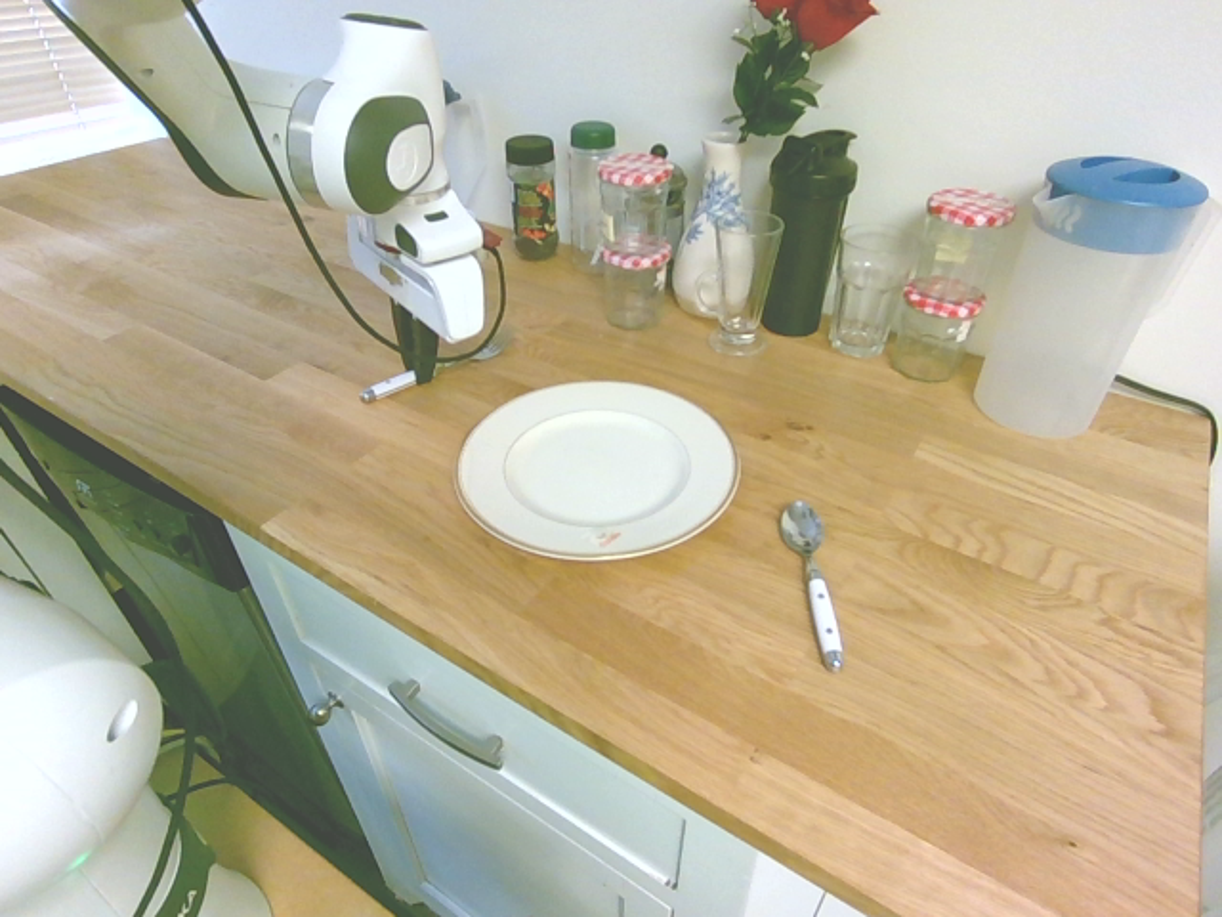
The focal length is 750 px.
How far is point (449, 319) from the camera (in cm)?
67.9
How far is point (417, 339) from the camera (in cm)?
76.7
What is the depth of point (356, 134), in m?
0.54
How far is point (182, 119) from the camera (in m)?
0.53
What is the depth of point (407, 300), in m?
0.73
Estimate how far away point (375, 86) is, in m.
0.56
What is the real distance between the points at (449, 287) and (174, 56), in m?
0.25
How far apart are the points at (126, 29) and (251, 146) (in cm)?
12.6
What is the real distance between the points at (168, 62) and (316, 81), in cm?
9.5
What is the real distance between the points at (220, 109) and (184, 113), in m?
0.03
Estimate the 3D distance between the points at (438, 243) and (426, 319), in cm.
9.0
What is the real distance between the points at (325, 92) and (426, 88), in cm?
9.6
